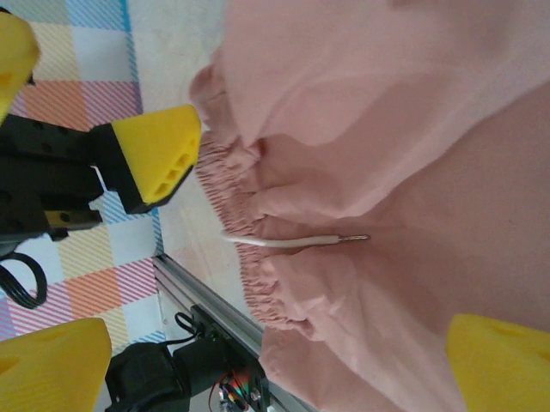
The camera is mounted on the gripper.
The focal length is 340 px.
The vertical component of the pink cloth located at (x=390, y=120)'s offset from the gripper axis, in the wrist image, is 4 cm up.
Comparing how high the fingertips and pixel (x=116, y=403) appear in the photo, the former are higher.
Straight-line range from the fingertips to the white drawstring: 10 cm.
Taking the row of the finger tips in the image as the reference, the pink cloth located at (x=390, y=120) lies above it.
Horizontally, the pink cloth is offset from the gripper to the right.
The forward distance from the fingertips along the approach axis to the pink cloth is 7 cm.
